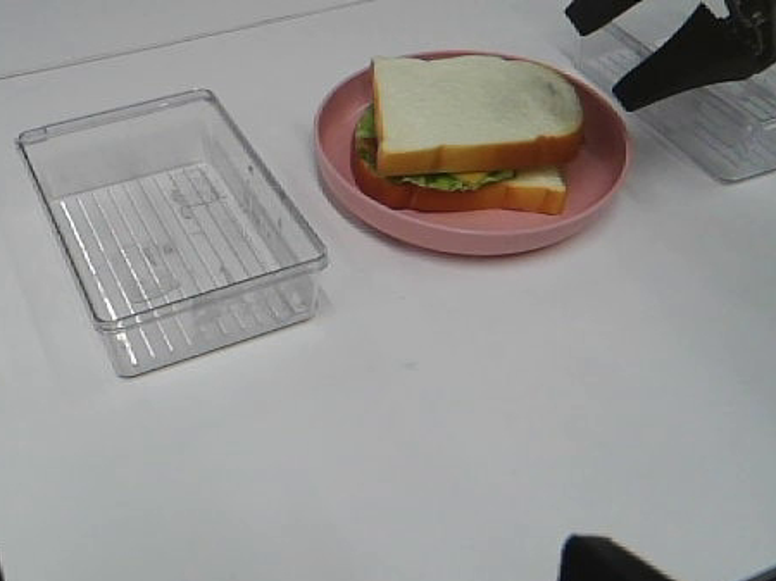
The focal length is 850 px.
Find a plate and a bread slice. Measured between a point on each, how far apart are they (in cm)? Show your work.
Plate: at (597, 171), depth ≈ 56.7 cm
Bread slice: at (463, 112), depth ≈ 54.7 cm
Offset in the image plane ≈ 9.9 cm
Depth offset = 56.7 - 54.7 = 2.0 cm
Distance = √(offset in the image plane² + depth offset²) = √(9.9² + 2.0²) = 10.1 cm
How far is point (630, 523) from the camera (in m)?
0.411
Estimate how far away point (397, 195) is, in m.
0.551
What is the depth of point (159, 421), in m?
0.452
